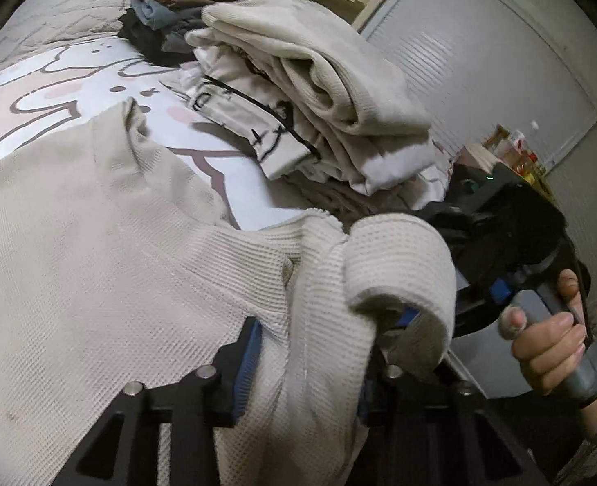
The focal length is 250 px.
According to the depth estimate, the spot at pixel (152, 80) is 9.9 inches from the camera.
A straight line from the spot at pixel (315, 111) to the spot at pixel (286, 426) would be 7.4 inches long.
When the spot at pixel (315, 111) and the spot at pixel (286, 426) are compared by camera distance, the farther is the spot at pixel (315, 111).
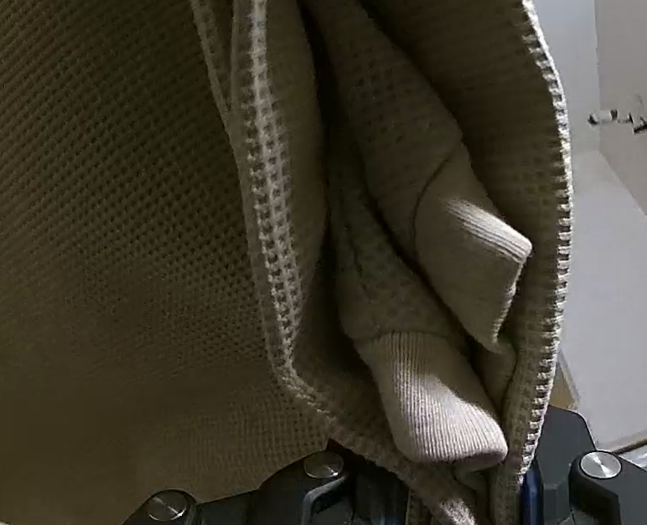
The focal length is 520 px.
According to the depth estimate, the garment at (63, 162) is 3.9 inches from the camera.
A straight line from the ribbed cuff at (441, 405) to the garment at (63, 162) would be 3.5 inches long.
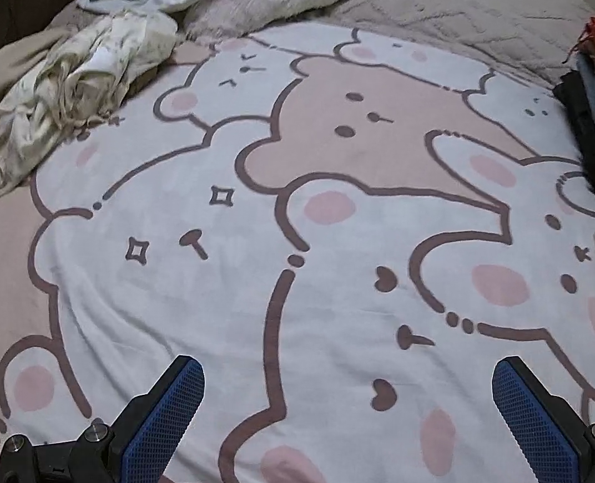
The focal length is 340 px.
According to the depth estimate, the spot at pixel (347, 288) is 10.6 inches from the camera.
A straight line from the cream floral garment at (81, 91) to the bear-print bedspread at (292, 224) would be 14.1 inches long.
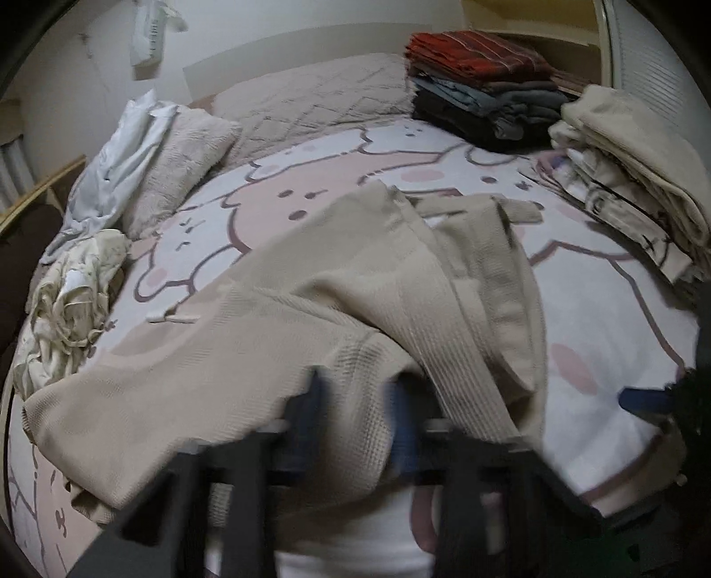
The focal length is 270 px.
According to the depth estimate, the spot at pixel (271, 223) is 13.3 inches from the camera.
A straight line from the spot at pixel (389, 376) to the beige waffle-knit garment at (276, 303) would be 3.6 inches long.
